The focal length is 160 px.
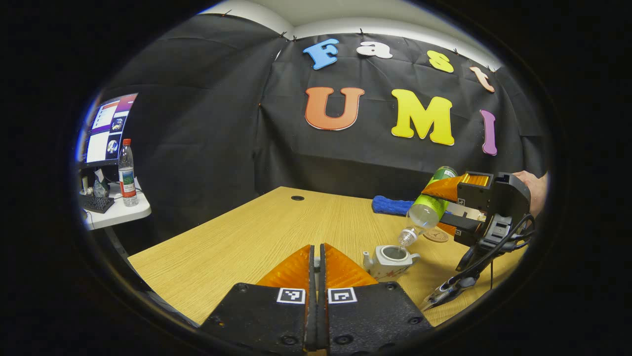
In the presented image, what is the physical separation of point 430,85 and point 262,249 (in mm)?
1047

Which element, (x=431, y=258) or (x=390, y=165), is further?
(x=390, y=165)

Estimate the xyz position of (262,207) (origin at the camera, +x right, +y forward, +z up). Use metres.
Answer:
(-0.173, 0.483, -0.096)

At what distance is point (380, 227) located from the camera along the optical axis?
0.410m

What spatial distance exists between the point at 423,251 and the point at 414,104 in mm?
726

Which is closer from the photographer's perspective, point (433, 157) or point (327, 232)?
point (327, 232)

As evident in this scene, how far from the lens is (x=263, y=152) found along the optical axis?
0.832m

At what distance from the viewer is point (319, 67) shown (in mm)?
723

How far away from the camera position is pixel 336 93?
71.7cm

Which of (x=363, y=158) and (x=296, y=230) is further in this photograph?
(x=363, y=158)

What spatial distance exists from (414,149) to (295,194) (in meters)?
0.597

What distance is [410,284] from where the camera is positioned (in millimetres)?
167

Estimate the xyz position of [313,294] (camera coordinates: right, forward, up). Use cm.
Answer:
(-0.2, 6.8, -7.2)

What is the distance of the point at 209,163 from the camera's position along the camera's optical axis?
64.1 cm

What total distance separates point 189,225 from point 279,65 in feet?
3.944

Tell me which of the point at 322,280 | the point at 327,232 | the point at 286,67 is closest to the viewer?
the point at 322,280

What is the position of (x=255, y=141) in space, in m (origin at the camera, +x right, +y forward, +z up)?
(-0.345, 0.820, 0.256)

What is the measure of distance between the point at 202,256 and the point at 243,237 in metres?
0.109

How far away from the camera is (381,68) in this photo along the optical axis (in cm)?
60.9

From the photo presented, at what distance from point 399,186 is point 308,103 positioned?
669 mm

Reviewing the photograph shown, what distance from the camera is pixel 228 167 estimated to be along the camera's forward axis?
0.724 meters

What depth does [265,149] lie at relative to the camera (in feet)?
2.727

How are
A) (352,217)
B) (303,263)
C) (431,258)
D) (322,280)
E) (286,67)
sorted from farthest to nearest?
(286,67) > (352,217) > (431,258) > (303,263) > (322,280)
